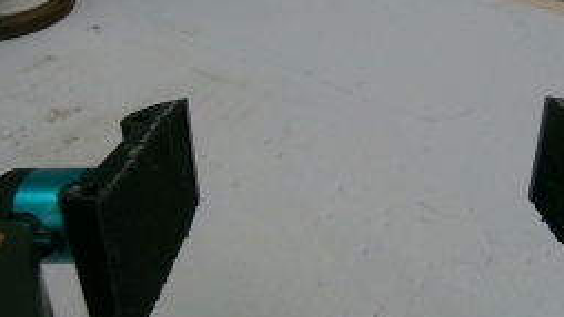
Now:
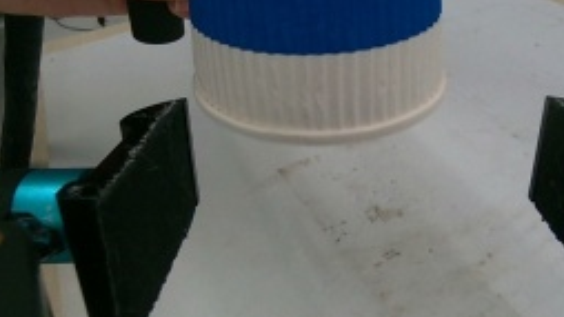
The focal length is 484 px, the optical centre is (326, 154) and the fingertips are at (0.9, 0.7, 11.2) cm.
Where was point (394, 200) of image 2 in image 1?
[73, 101]
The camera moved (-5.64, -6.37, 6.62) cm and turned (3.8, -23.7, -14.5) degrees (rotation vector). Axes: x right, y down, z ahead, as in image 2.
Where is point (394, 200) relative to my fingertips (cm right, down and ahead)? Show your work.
In image 1: (73, 101)
Lens distortion: small
Without the rotation = (73, 101) rotated by (-3.8, 23.7, 14.5) degrees = (307, 106)
Parallax in y = 106 − 200 = -94 px
Pixels from centre = 106 − 154 = -48 px
Depth = (focal length × move down − pixels from centre × move ahead) ÷ parallax = (484 × (-6.37) − (-48) × 6.62) ÷ (-94) = (-3083.08 − (-317.76)) ÷ (-94) = -2765.32 ÷ (-94) = 29.4 cm
Right of the camera = (x − centre x) × depth ÷ focal length = (394 − 326) × 29.4 ÷ 484 = 4.1 cm
Down from the camera = (y − centre y) × depth ÷ focal length = (200 − 154) × 29.4 ÷ 484 = 2.8 cm
From the fingertips = (right, down, depth) − fingertips = (4.1, 2.8, 29.4) − (0.9, 0.7, 11.2) = (3.2, 2.1, 18.2) cm
Between the fingers? no
